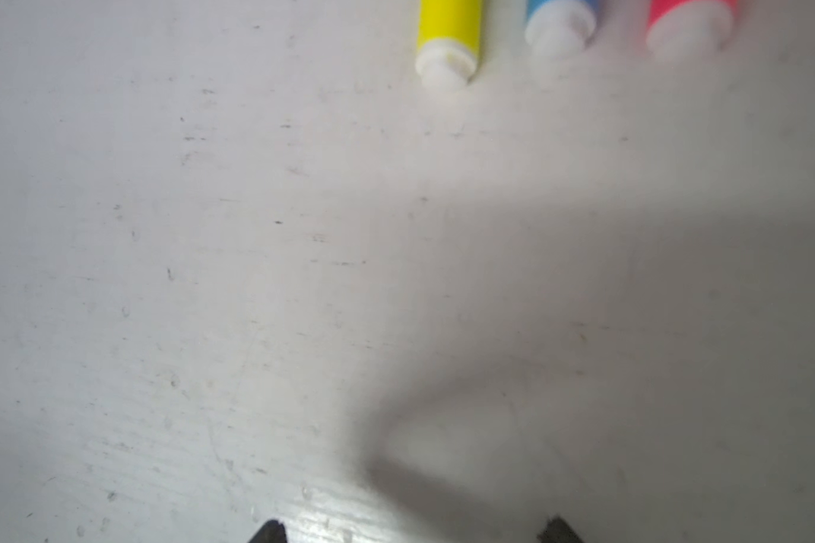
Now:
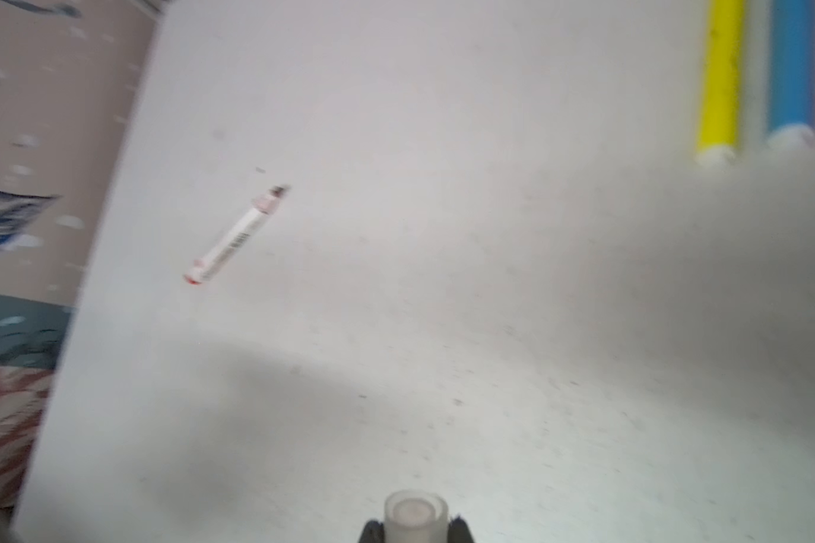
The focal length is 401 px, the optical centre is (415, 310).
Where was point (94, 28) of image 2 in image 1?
out of view
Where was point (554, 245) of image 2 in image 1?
[224, 228]
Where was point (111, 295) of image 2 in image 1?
out of view
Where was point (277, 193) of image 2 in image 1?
out of view
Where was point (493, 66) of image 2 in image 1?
out of view
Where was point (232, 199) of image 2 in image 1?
out of view
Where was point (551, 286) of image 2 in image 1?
[223, 303]
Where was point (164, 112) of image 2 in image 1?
out of view
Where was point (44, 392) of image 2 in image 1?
out of view
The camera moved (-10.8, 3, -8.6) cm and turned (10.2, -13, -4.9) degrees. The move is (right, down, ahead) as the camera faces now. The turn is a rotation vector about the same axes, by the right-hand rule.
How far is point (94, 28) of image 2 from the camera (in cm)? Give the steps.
Same point in image 1: out of view, so can't triangulate
Estimated depth ≈ 56.8 cm
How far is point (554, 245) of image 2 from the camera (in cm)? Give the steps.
Same point in image 1: (224, 228)
Lens distortion: small
With the camera's turn undone = (224, 228) rotated by (-10.2, 13, 4.9) degrees = (333, 293)
Parallax in x = 333 − 554 = -221 px
Pixels from centre = 333 − 415 = -82 px
Depth = (focal length × move right − pixels from centre × move ahead) ÷ parallax = (401 × (-10.8) − (-82) × (-8.6)) ÷ (-221) = (-4330.8 − 705.2) ÷ (-221) = -5036 ÷ (-221) = 22.8 cm
